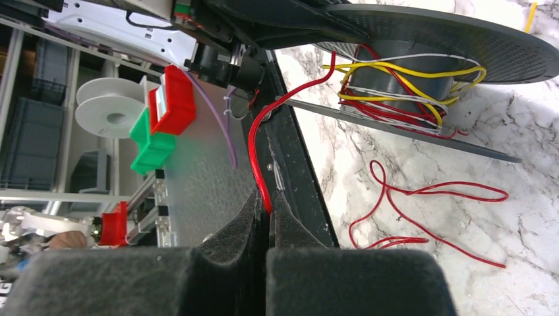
Operator: Please report the distance between the lens and the surface at (229,26). Give it in mm. A rough figure will do.
Robot: 164 mm
Operator: Which of the surface at (422,241) and the surface at (31,180) is at the front, depth-wise?
Robot: The surface at (422,241)
Operator: Which is more close to camera, the surface at (231,88) or the surface at (546,186)?
Robot: The surface at (546,186)
Operator: Judging from the image, how far is the surface at (546,186) from the surface at (31,180) (mm)? A rough figure will do.
Robot: 2184 mm
Operator: Who is nearer to the camera, the surface at (127,205) or the surface at (161,207)?
Robot: The surface at (161,207)
Operator: Between the surface at (127,205) and the surface at (422,241), how far is it (mm)? A rough figure will do.
Robot: 969 mm
